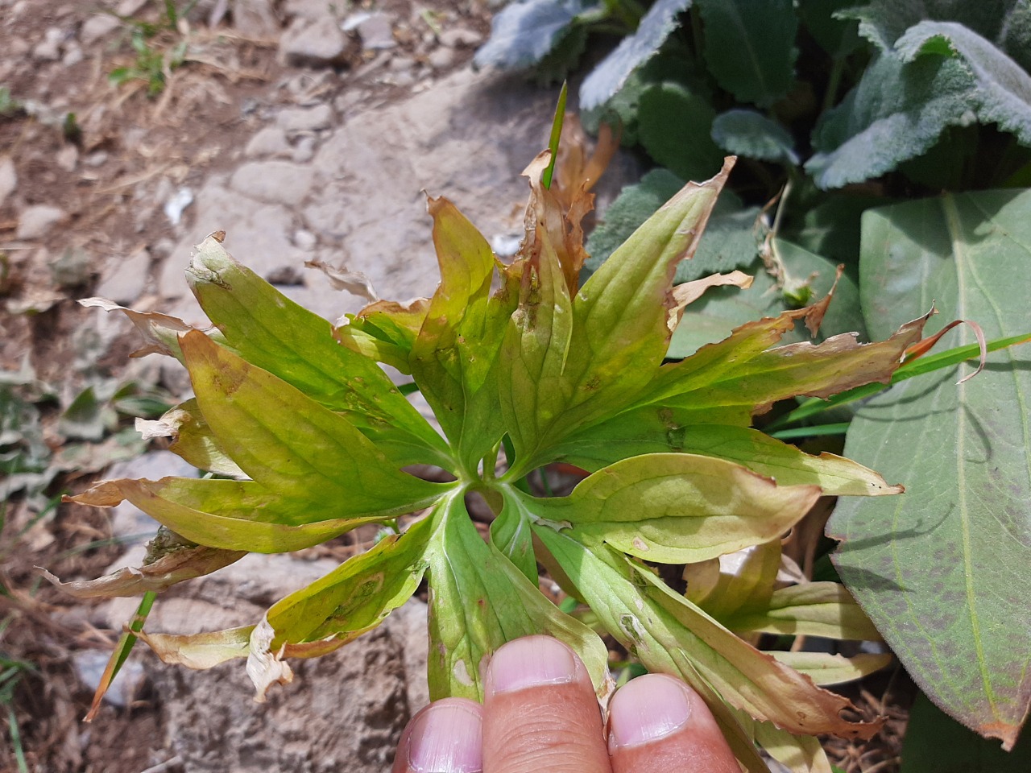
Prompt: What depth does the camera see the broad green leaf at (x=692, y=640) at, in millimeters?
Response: I'd estimate 137 mm.

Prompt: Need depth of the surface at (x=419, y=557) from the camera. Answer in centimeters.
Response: That's 15.1 cm.

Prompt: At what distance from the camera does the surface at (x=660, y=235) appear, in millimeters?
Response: About 137 mm.

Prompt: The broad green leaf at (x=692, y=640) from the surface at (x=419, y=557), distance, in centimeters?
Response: It comes to 4.6 cm.

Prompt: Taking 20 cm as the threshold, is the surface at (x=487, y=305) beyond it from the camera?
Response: nope

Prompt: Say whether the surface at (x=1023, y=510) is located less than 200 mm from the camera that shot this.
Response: yep

